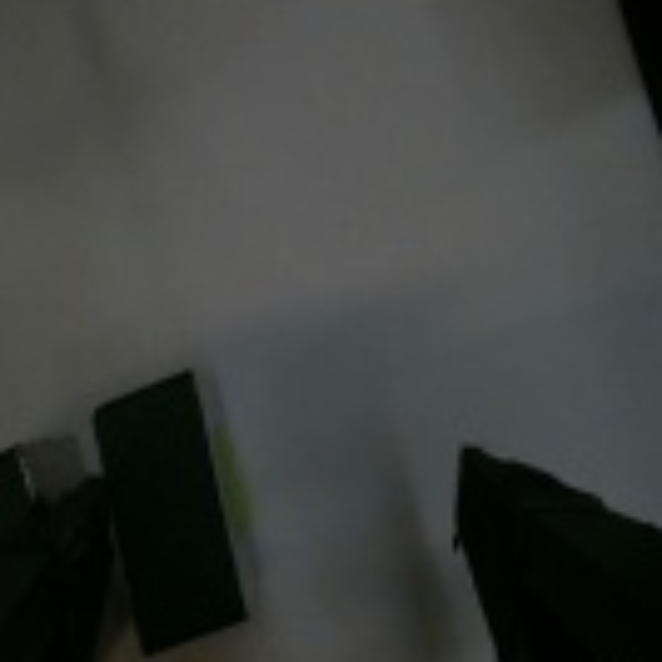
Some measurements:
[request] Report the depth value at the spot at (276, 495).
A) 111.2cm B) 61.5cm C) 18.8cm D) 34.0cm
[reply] C
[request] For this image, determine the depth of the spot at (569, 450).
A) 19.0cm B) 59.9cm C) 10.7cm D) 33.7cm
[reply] A
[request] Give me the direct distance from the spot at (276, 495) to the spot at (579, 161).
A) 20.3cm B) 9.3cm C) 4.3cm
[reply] B
